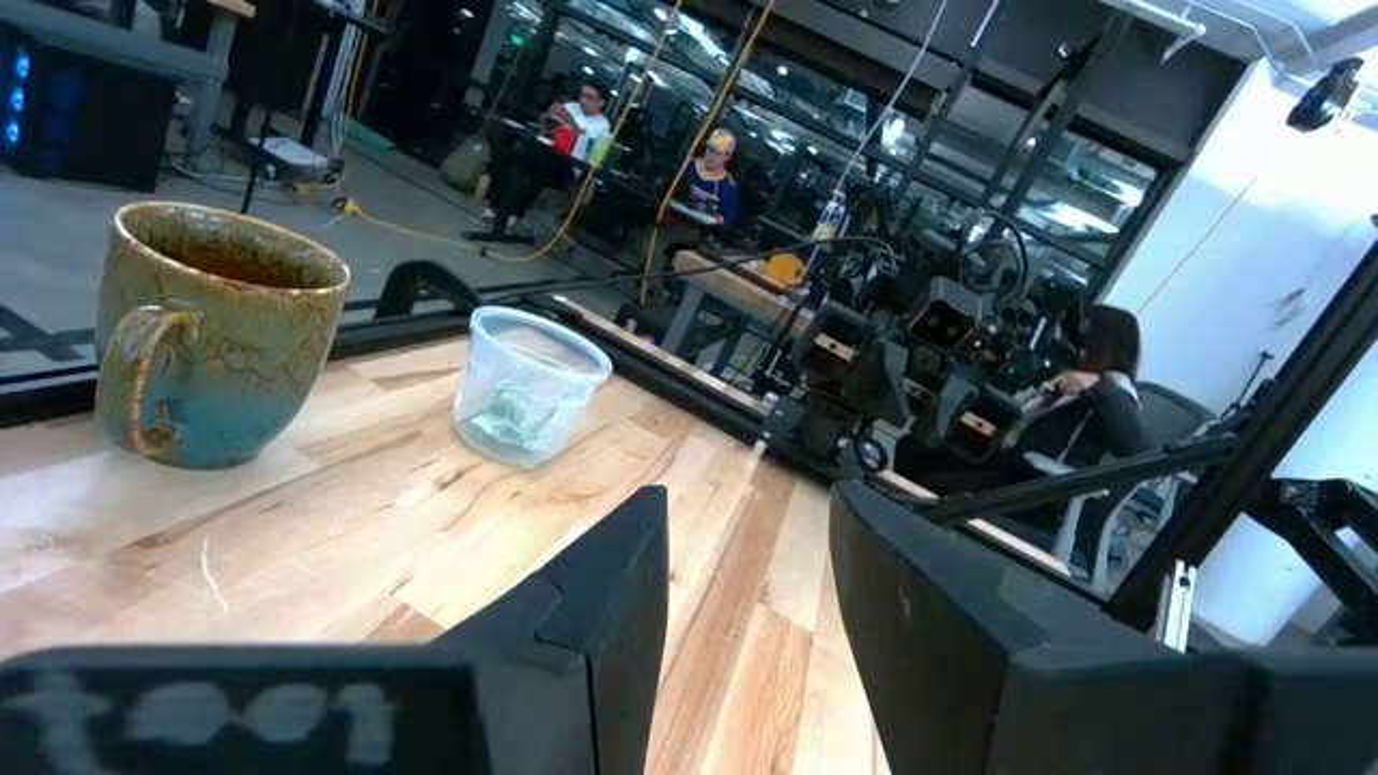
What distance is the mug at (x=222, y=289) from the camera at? The z-distance from the camera to the mug at (x=222, y=289) is 30.1 cm.
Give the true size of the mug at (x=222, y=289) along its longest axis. In real life, the mug at (x=222, y=289) is about 13.6 cm long.
